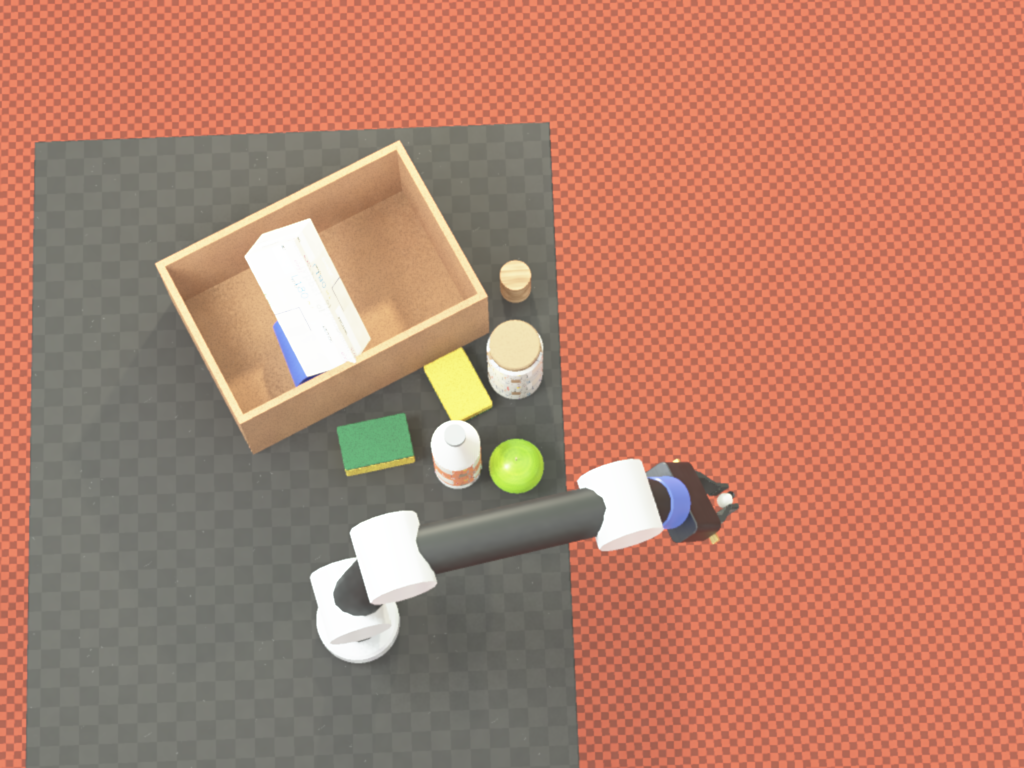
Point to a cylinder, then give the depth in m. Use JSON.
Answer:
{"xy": [515, 281], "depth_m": 3.501}

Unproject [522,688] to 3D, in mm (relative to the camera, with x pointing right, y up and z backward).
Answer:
(14, -421, -3404)

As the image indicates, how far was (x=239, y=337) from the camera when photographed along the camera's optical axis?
3.540 metres

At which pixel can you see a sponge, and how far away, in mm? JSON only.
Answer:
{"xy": [458, 386], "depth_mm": 3495}

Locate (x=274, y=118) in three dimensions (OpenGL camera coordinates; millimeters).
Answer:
(-440, 492, -4563)

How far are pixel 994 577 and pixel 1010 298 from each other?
51.6 centimetres

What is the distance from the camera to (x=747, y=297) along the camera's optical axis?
446.4 cm

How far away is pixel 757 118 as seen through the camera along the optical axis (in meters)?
4.558

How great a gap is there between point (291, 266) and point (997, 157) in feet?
5.676

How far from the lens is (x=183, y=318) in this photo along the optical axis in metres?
3.417

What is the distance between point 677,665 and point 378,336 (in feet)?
3.432

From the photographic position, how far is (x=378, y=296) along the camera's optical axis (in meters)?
3.556

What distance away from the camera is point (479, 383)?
11.472 feet

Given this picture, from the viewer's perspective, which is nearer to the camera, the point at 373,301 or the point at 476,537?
the point at 476,537

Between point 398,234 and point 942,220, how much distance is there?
1327 millimetres

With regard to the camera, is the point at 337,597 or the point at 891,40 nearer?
the point at 337,597

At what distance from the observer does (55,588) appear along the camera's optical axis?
11.303 feet

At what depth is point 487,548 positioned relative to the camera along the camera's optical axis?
309.3 centimetres

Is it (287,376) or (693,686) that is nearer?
(287,376)
